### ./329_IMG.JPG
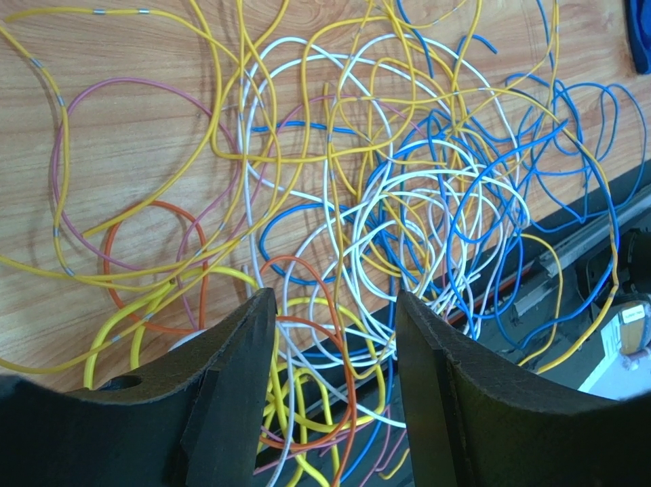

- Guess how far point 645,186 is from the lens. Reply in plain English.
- The scene depth at point 645,186 is 517 millimetres.
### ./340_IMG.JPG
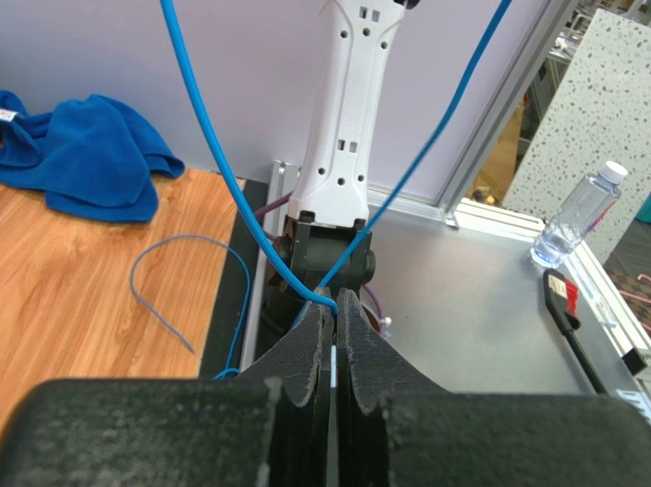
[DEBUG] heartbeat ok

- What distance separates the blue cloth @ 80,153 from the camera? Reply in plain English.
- From where the picture was taken, the blue cloth @ 80,153 is about 518 millimetres away.
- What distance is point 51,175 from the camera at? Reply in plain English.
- The camera sees point 51,175 at a depth of 510 millimetres.
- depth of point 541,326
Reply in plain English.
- The distance between the lens and point 541,326 is 591 millimetres.
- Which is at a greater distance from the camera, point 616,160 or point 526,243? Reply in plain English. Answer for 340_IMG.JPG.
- Of point 616,160 and point 526,243, the one farther from the camera is point 616,160.
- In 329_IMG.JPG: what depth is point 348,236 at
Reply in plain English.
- From the lens, point 348,236 is about 227 millimetres away.
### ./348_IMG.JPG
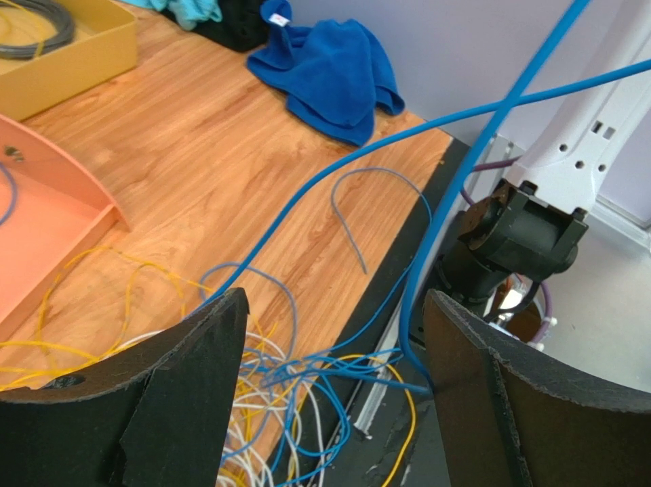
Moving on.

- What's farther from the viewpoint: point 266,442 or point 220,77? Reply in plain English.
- Between point 220,77 and point 266,442, the one that lies farther from the camera is point 220,77.
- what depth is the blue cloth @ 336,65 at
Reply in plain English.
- The depth of the blue cloth @ 336,65 is 565 millimetres.
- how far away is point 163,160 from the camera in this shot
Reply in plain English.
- In camera coordinates, point 163,160 has a depth of 466 millimetres.
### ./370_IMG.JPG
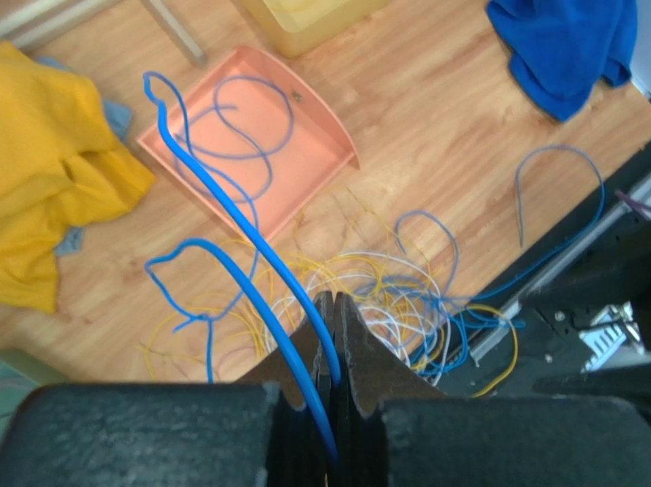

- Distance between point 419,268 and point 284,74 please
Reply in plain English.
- Point 419,268 and point 284,74 sit about 276 millimetres from each other.
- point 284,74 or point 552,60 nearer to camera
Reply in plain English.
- Between point 284,74 and point 552,60, the lens is nearest to point 284,74.
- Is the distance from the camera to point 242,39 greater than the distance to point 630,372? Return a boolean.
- true
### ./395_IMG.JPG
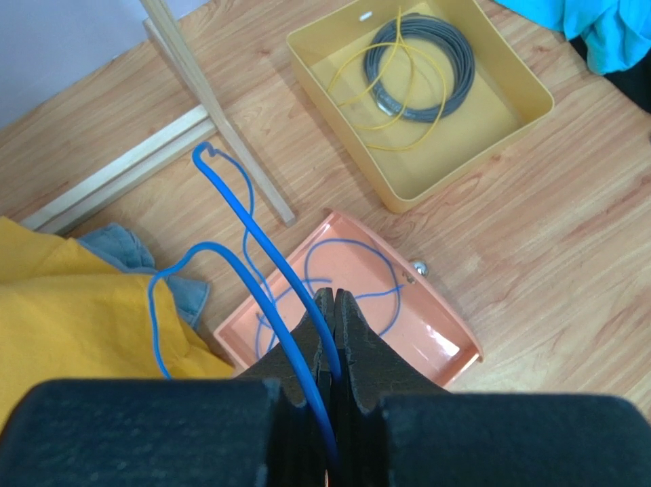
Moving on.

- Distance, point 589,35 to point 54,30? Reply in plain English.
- Straight-line distance, point 589,35 to point 54,30: 541 millimetres.
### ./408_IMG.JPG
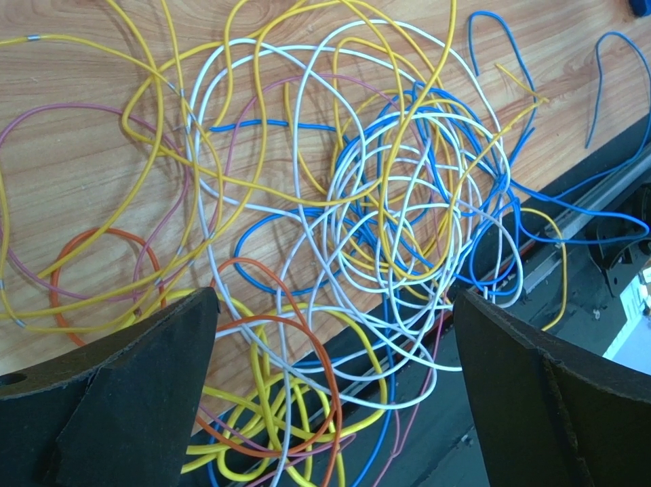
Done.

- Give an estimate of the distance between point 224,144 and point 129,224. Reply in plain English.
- Between point 224,144 and point 129,224, the distance is 53 millimetres.
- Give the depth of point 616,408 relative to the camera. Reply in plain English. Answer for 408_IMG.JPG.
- From the look of it, point 616,408 is 61 millimetres from the camera.
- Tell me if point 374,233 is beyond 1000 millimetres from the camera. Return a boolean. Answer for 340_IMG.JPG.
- false
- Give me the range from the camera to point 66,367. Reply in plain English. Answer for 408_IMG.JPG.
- Along the camera's viewing axis, point 66,367 is 81 millimetres out.
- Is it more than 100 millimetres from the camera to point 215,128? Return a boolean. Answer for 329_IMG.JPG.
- true
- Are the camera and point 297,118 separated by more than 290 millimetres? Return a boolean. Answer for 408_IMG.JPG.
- false
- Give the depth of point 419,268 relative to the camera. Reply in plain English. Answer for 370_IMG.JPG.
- Along the camera's viewing axis, point 419,268 is 535 millimetres out.
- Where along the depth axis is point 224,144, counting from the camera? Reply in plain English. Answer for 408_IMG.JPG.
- From the look of it, point 224,144 is 193 millimetres from the camera.
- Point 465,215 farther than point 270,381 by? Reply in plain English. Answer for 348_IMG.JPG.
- Along the depth axis, point 465,215 lies beyond point 270,381 by 57 millimetres.
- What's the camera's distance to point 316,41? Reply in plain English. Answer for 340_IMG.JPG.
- The range from the camera to point 316,41 is 581 millimetres.
